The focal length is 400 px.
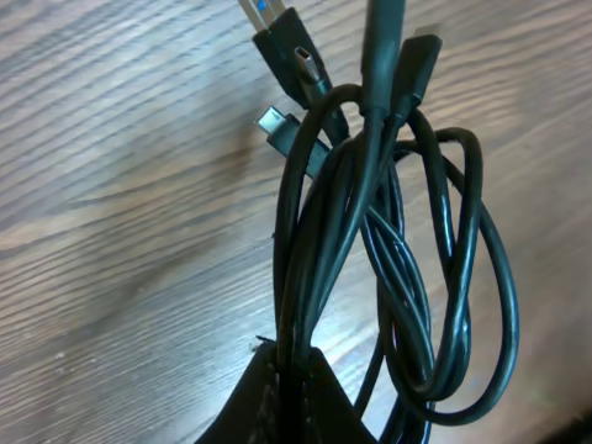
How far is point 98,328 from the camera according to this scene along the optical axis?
0.256 metres

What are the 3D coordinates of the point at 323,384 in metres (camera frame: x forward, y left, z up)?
(0.071, -0.005, -0.029)

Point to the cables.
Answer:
(443, 290)

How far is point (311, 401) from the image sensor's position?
6.6cm

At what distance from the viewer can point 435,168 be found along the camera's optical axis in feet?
0.417

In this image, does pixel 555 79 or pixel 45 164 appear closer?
pixel 45 164

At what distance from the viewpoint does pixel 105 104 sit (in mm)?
231

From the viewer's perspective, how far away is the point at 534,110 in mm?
303

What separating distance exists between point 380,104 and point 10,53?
22.2 cm

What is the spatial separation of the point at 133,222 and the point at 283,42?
16.3 centimetres

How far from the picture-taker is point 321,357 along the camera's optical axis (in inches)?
3.35

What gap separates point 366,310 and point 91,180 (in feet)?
0.681

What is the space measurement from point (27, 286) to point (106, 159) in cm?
9.1

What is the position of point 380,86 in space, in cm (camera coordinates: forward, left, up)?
(9.3, -2.0, 3.1)

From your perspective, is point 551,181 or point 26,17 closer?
point 26,17

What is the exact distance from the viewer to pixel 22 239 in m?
0.235

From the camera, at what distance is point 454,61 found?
0.916ft
